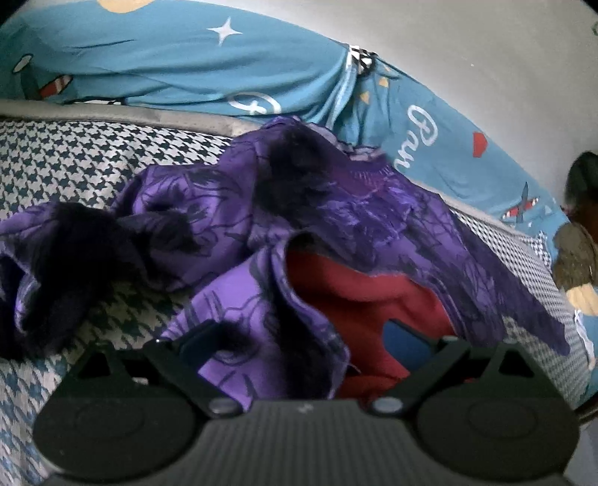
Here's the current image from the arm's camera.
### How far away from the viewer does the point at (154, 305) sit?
Around 18.5 cm.

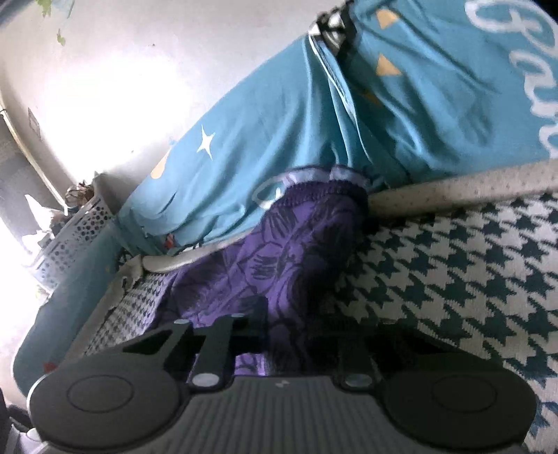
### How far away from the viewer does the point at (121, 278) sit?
Around 59.1 cm.

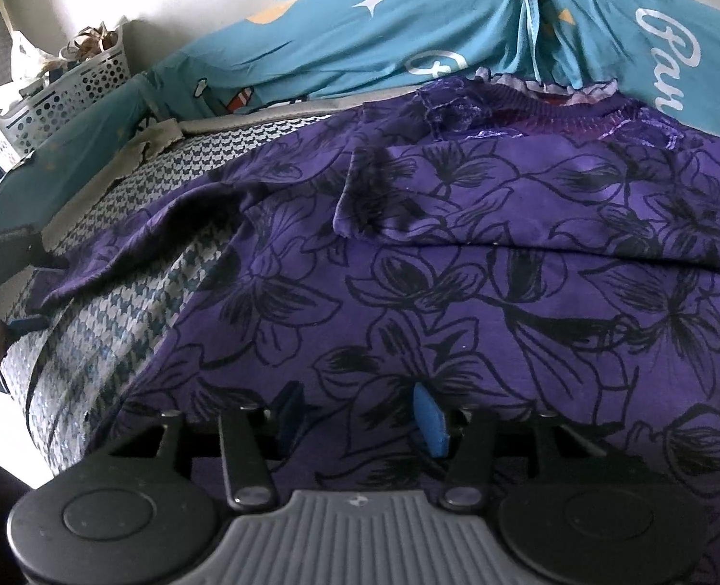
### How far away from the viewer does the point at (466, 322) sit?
Around 17.5 cm.

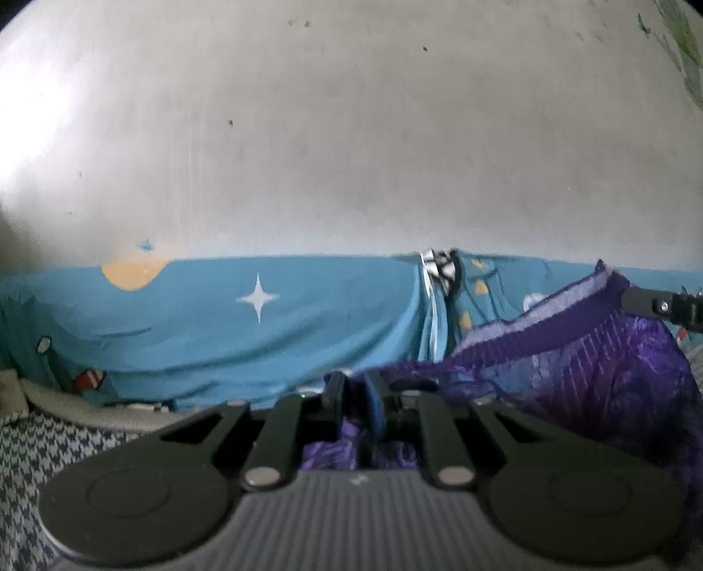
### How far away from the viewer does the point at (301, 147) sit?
Around 37.9 cm.

